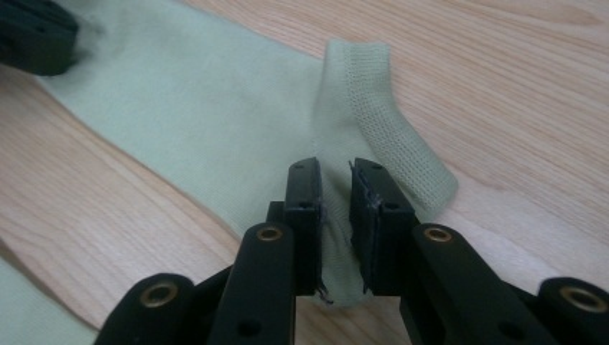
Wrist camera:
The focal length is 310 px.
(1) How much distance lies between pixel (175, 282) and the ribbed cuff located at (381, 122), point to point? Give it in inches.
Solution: 3 in
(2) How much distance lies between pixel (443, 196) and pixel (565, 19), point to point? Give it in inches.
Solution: 4 in
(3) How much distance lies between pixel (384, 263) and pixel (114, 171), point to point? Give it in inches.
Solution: 4 in
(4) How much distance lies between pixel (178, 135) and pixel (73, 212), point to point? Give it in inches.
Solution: 2 in
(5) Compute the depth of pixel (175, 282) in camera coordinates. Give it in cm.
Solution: 6 cm
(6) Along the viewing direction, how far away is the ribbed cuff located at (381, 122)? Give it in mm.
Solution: 104 mm
